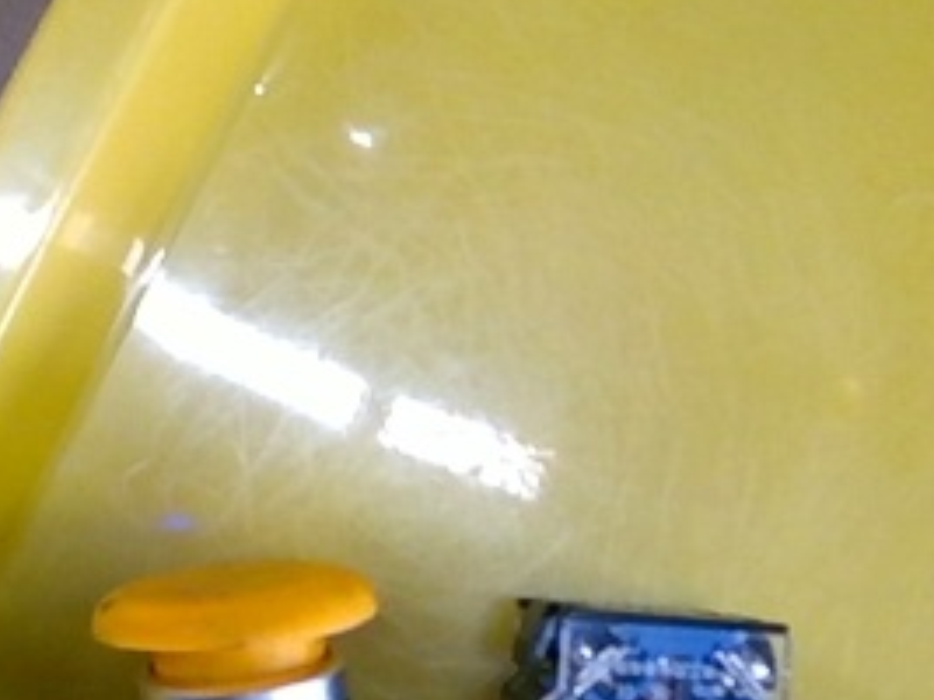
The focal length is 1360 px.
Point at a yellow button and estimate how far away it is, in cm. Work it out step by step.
Location: (215, 624)
Endpoints: (92, 624), (358, 624)
Span in pixels = 358 - 92 = 266 px
Actual span ≈ 3.5 cm
Depth = focal length × actual span / span in pixels = 1360 × 3.5 / 266 = 17.9 cm
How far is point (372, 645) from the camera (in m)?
0.208
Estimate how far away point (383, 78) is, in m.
0.209
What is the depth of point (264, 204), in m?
0.206
